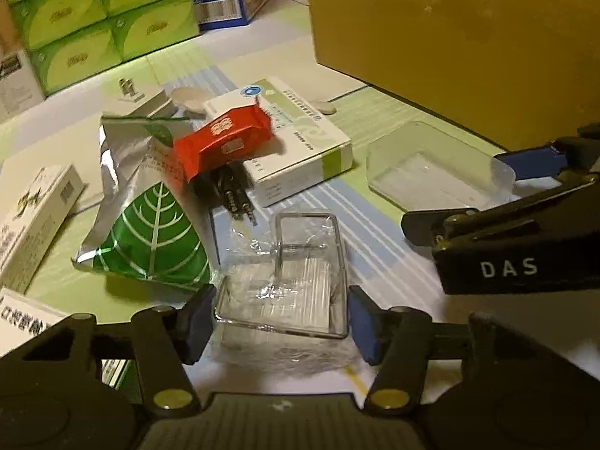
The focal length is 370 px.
Q1. In a left-to-right scan of the image, is the green leaf pouch met before or after the midpoint?
A1. before

Q2. To set a sponge in the same half of the image as the green leaf pouch, should the robot put it in the left or right half?
A2. left

